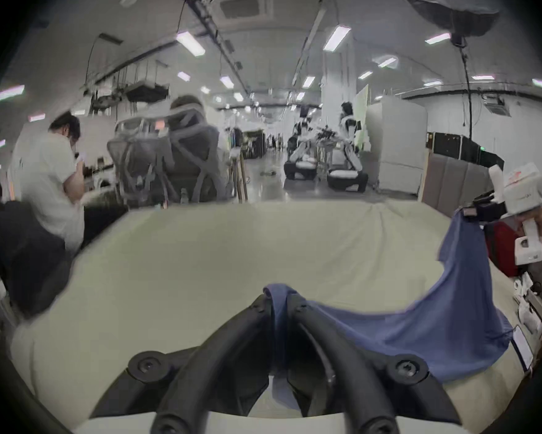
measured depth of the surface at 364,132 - 3006 mm
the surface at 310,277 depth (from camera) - 411 mm
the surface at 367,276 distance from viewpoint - 392 mm
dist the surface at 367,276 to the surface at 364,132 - 3614 mm
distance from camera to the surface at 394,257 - 446 mm
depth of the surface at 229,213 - 809 mm
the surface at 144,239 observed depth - 606 mm
